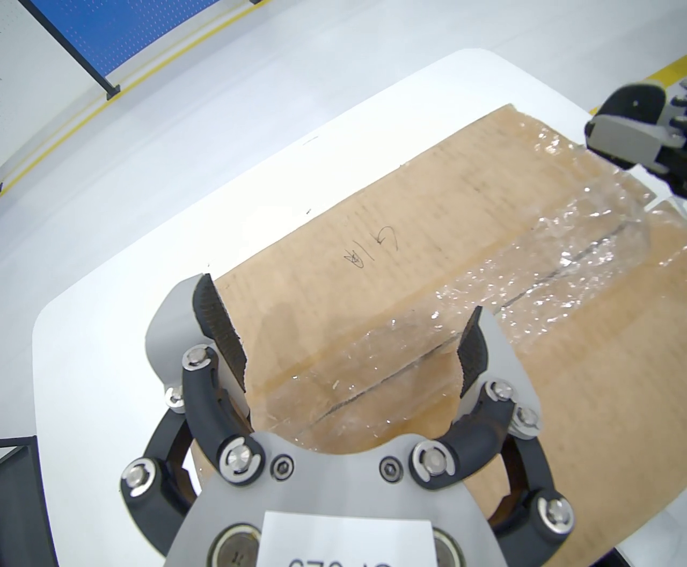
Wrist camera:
1. What's farther from the viewpoint: the point at column 287, row 191 or the point at column 292, row 22?
The point at column 292, row 22
2. closer to camera: the point at column 359, row 15 or the point at column 580, row 280?
The point at column 580, row 280
3. Tell me the distance from the viewpoint to the point at column 146, row 489.
~61 mm
4. Tell me the distance from the viewpoint to the point at column 482, row 243.
~158 mm
5. What is the depth value of the point at column 381, row 300?
~159 mm
6. how far apart the point at column 146, row 489 and the point at column 482, row 243
~189 mm
